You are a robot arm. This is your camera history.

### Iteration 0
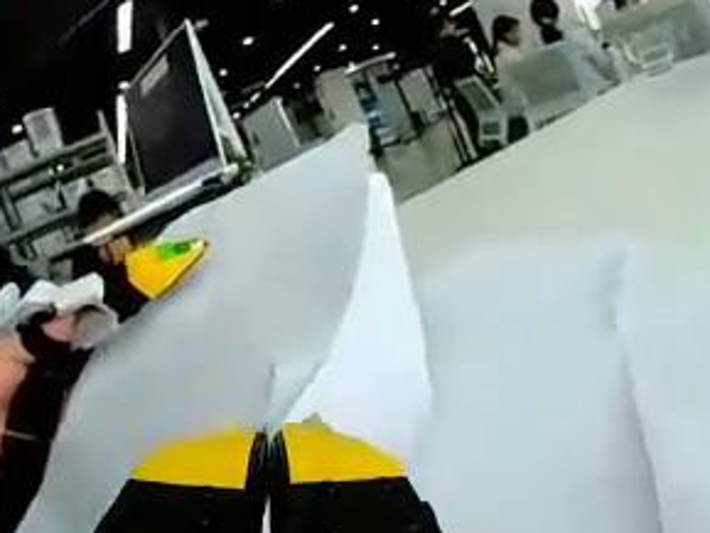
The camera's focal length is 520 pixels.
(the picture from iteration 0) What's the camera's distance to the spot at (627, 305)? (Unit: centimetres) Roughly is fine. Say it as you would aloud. twenty-two centimetres

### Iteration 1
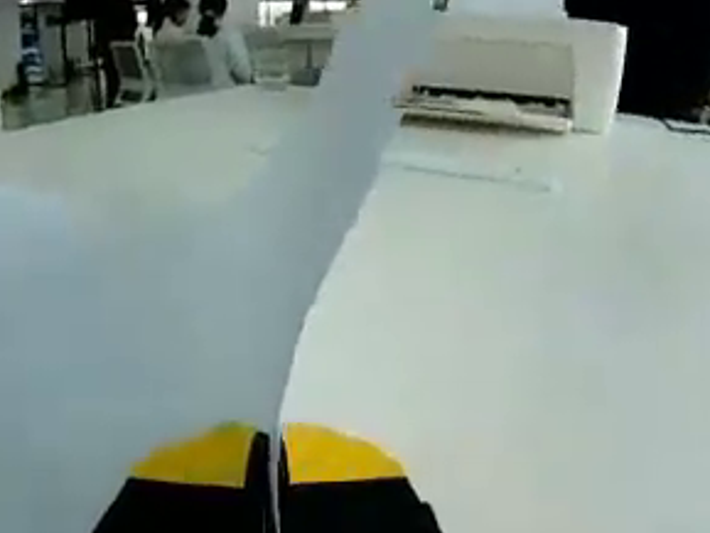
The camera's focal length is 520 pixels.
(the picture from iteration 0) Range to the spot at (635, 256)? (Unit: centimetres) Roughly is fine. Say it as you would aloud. twenty-seven centimetres
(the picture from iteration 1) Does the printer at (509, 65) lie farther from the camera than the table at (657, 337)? yes
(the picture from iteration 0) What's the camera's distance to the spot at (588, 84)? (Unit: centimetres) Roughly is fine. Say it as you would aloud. two hundred seventy-one centimetres
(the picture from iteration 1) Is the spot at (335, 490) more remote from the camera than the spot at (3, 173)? no
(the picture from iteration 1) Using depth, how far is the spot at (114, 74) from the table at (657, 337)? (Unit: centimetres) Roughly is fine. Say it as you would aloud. four hundred six centimetres
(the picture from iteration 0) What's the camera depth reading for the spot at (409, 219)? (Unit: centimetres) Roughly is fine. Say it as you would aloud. sixty-three centimetres
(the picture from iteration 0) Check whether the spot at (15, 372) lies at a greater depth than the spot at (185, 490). yes
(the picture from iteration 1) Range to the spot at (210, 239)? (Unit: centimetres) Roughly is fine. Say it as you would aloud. twenty-nine centimetres
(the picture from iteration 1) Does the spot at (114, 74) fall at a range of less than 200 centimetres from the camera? no
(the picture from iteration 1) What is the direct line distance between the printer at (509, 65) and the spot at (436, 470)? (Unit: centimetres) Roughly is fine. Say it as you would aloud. sixty-five centimetres
